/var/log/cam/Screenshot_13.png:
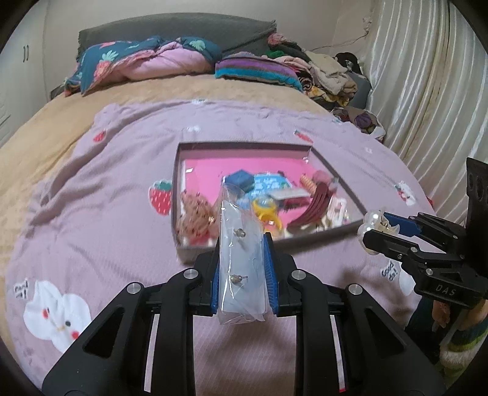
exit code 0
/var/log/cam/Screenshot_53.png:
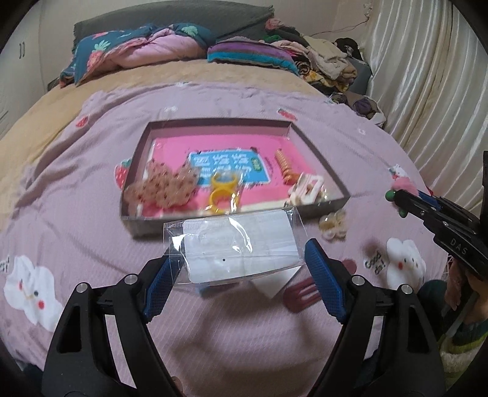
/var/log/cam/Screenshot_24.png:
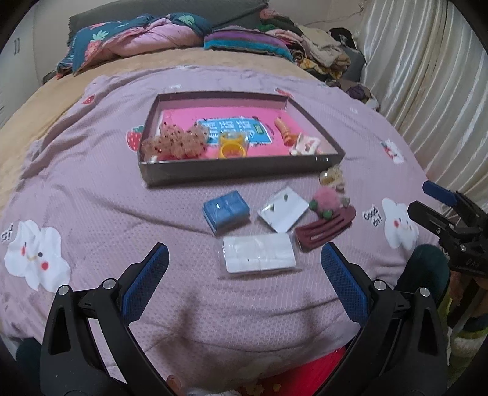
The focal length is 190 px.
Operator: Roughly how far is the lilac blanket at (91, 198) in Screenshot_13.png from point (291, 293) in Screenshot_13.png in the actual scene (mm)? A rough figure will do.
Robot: It comes to 333 millimetres.
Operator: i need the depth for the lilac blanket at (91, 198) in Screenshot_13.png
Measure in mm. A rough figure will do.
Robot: About 244 millimetres.
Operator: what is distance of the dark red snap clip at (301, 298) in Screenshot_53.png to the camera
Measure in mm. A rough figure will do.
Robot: Depth: 178 millimetres.
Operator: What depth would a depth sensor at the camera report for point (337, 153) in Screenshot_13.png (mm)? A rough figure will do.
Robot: Close to 479 millimetres.
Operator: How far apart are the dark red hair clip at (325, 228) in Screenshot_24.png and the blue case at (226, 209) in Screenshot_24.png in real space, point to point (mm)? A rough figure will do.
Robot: About 127 millimetres apart.
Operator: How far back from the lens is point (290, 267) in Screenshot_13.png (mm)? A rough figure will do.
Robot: Maybe 86 millimetres.
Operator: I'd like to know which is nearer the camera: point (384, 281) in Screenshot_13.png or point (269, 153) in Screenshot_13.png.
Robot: It's point (384, 281) in Screenshot_13.png.
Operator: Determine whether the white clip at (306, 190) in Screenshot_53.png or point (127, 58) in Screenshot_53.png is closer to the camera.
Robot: It looks like the white clip at (306, 190) in Screenshot_53.png is nearer.
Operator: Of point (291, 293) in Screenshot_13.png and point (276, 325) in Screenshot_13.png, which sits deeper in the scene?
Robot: That would be point (276, 325) in Screenshot_13.png.
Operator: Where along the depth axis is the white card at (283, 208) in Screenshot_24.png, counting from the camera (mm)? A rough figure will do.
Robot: It's about 218 millimetres away.
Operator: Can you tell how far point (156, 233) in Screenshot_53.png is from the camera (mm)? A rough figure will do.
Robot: About 202 millimetres from the camera.
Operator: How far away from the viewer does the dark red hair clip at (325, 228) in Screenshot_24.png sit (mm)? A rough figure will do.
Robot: Depth: 220 millimetres.
